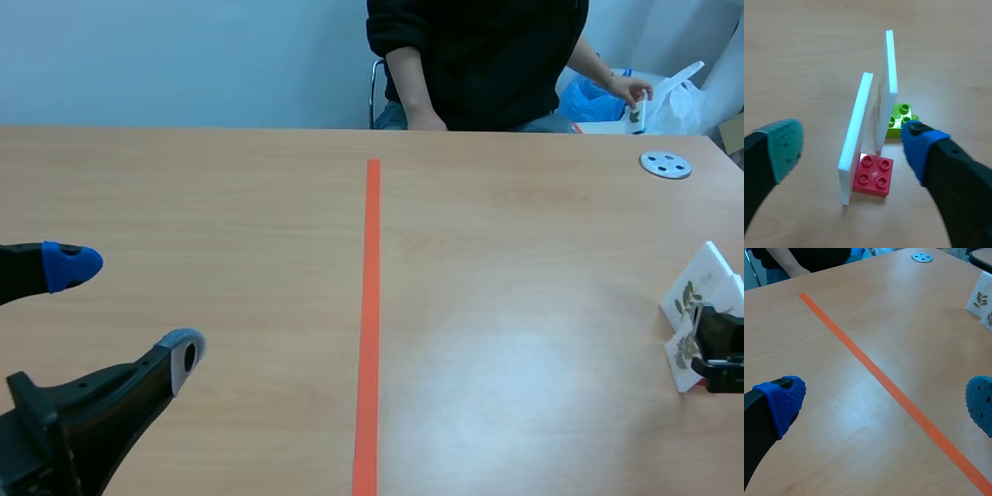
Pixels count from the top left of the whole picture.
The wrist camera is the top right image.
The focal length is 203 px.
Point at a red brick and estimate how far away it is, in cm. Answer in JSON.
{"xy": [873, 174], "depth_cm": 18.4}
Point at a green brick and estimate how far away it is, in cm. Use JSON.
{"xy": [899, 120], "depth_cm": 21.6}
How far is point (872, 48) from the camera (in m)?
0.30
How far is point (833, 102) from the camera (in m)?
0.25
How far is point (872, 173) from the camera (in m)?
0.18
